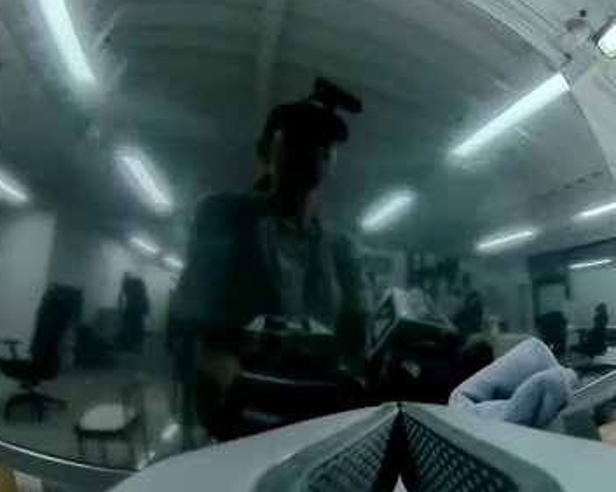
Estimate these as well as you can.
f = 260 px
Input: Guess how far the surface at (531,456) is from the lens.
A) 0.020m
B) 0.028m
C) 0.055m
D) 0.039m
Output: D
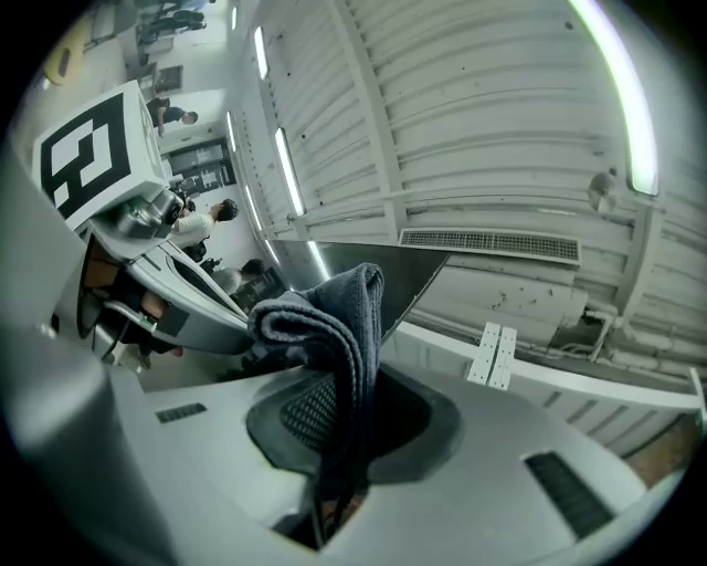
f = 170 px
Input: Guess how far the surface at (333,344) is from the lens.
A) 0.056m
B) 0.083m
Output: B
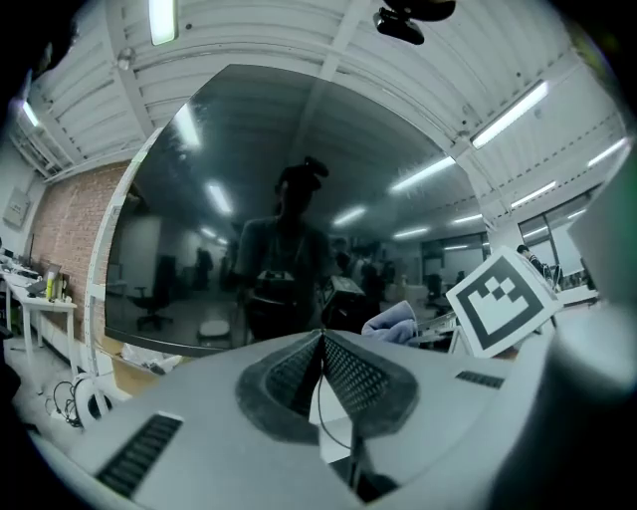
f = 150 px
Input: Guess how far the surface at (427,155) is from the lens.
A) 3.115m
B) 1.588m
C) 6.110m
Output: B
